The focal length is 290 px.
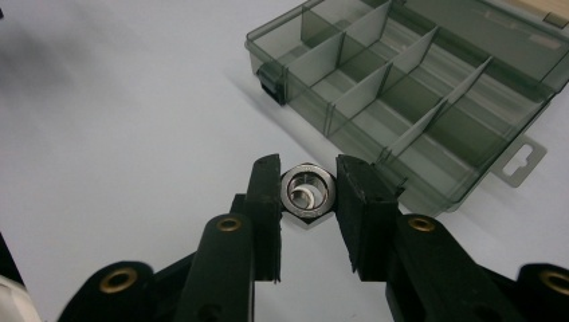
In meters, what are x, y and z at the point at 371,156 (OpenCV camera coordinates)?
(0.058, -0.003, 0.194)

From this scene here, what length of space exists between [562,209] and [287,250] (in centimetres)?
19.5

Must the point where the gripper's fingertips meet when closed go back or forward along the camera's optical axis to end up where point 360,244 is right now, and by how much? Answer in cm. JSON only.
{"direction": "back", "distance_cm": 3.7}

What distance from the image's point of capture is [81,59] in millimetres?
284

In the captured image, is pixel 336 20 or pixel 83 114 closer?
pixel 83 114

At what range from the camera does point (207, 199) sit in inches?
8.32

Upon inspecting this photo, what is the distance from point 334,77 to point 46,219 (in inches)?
9.93

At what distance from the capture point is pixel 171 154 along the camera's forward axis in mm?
230

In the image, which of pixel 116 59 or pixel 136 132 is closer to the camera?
pixel 136 132

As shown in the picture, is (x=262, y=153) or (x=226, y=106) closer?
(x=262, y=153)

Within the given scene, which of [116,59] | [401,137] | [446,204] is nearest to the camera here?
[446,204]

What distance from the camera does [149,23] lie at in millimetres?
312

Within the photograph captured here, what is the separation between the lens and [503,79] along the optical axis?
22.6 centimetres

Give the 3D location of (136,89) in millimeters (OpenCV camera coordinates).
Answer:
(-135, -65, 265)

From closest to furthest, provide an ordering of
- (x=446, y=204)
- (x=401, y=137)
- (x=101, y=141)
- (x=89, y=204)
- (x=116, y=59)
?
(x=446, y=204), (x=401, y=137), (x=89, y=204), (x=101, y=141), (x=116, y=59)

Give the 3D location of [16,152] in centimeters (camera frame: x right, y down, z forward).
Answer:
(-21.4, -0.7, 23.2)

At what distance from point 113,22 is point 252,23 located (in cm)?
15.1

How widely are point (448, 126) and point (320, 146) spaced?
9.5cm

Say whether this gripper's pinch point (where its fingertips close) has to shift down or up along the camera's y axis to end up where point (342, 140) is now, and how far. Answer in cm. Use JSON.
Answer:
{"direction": "up", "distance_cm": 2.1}

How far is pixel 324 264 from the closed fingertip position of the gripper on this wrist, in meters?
0.098

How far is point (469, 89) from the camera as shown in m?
0.247

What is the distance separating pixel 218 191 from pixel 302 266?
80 mm

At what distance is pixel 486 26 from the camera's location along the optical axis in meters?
0.293

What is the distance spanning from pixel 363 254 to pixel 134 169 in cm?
20.1

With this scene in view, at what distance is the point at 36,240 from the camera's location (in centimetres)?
19.7

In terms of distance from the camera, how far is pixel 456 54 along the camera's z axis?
243mm

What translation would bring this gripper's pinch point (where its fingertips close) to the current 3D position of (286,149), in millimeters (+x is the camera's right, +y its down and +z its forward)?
(-7, -15, 119)
